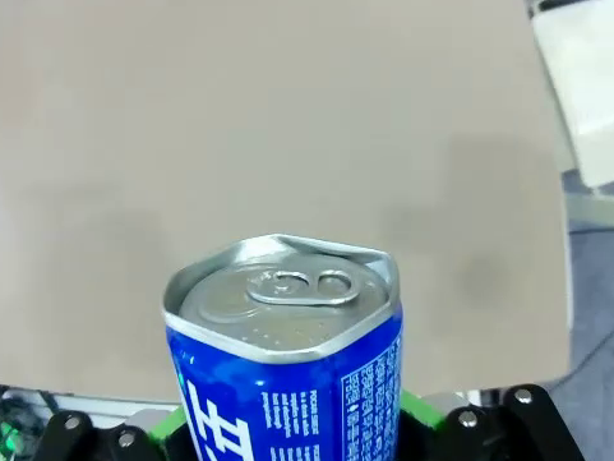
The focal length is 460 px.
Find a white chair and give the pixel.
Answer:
(610, 95)

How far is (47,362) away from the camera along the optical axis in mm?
451

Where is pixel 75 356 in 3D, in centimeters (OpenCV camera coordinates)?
(-24.5, 13.5, 43.3)

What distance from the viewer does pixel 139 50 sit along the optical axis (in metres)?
0.334

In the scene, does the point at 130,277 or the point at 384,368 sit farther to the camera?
the point at 130,277

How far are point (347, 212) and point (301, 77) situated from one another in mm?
100

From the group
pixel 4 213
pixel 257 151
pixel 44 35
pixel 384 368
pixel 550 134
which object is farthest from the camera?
pixel 4 213

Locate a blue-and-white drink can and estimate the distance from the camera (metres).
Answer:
(284, 401), 0.084 metres

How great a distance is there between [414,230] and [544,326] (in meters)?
0.124

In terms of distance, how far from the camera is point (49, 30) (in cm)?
35.4

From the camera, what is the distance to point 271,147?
1.061 feet

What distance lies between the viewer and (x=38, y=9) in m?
0.353

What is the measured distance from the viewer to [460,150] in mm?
289

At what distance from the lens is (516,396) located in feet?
0.343

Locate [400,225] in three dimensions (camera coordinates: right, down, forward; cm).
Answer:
(6.4, -0.3, 31.2)

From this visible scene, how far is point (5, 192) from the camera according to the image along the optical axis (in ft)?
1.348

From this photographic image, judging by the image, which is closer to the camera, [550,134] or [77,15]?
[550,134]

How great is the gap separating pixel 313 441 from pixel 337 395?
1.2cm

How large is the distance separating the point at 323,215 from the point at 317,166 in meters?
0.035
